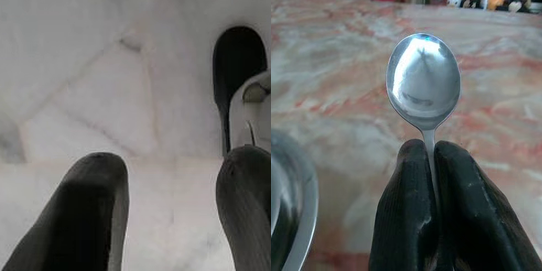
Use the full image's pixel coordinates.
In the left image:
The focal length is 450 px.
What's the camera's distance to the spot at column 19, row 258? 74 millimetres
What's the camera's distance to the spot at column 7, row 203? 692 millimetres
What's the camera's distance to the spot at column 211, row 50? 609 millimetres
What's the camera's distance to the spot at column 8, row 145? 674 millimetres
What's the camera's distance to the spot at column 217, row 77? 609 millimetres
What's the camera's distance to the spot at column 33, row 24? 634 millimetres
